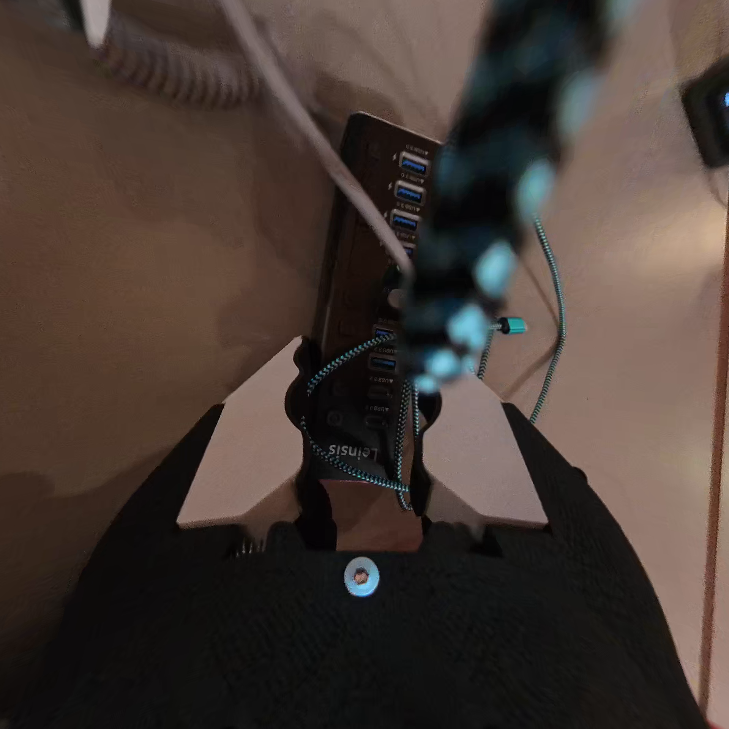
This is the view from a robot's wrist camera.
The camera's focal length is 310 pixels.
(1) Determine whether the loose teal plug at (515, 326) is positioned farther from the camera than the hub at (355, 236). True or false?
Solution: True
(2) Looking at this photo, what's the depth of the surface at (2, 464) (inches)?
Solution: It's about 4.6 in away.
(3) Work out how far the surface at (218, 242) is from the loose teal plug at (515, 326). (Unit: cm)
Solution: Straight line: 17.0 cm.
